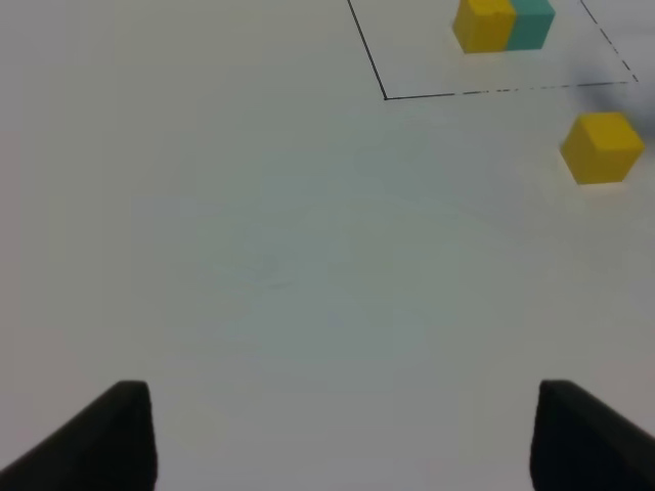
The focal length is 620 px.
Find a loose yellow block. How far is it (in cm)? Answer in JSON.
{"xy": [600, 148], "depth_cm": 45.0}
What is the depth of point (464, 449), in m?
0.34
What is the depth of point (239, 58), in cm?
53.7
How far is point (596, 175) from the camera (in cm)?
46.8
